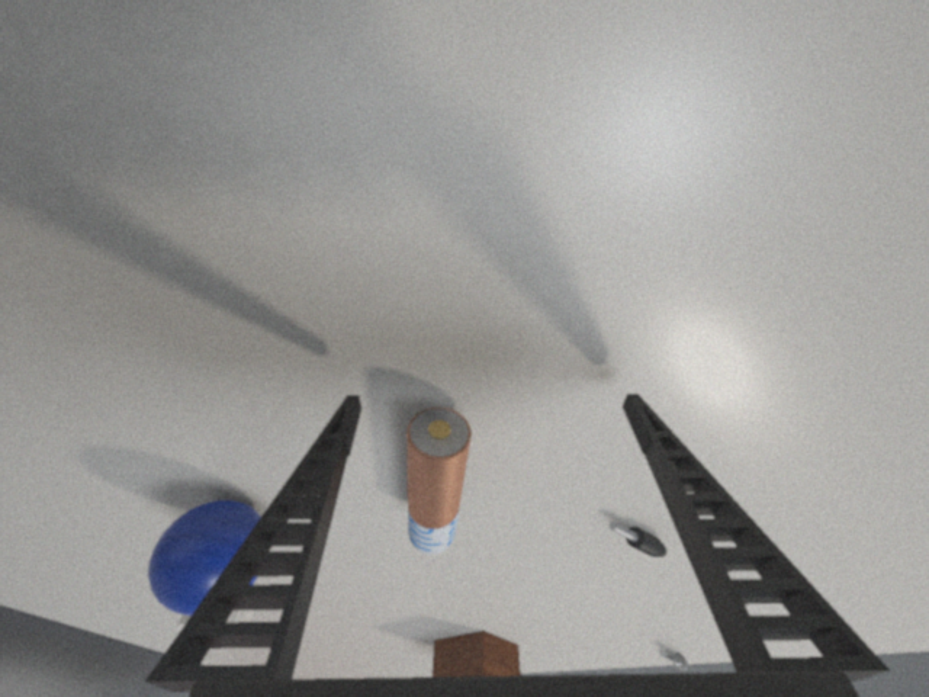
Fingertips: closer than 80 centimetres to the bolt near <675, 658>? Yes.
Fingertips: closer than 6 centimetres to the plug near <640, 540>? No.
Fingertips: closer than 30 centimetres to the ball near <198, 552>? Yes.
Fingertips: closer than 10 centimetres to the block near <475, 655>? No.
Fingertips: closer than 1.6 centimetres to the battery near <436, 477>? No.
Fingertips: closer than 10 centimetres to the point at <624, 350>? Yes.
